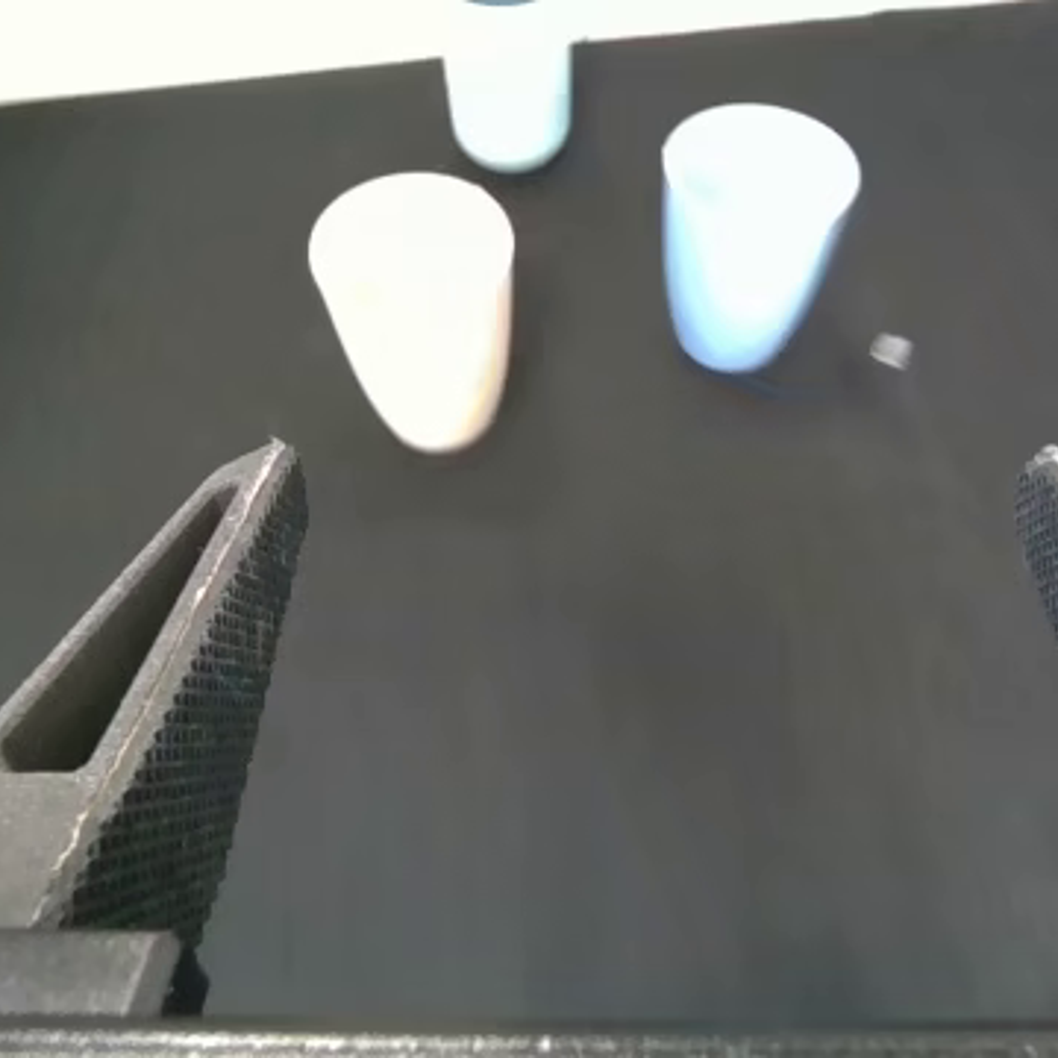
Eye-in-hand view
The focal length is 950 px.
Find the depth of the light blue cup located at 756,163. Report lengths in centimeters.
about 42.1 cm
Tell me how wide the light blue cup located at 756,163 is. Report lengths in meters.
about 0.071 m
